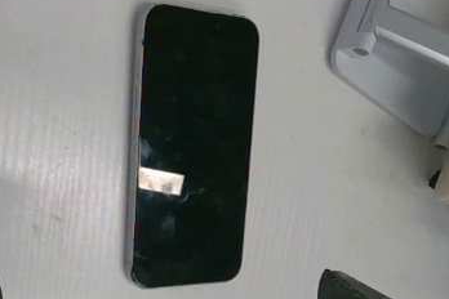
- Before I go further, how long is the black phone @ (192,143)? No need to be exact. Answer in a sentence.
- In the real world, the longest dimension of the black phone @ (192,143) is about 14 cm.
- How much distance separates the camera from the phone stand @ (413,36)? No need to be exact. Answer in a sentence.
- As far as I can tell, the phone stand @ (413,36) is 32 cm from the camera.
- How much distance separates the camera from the black phone @ (192,143)? No need to be exact. Answer in a sentence.
- From the lens, the black phone @ (192,143) is about 29 cm away.
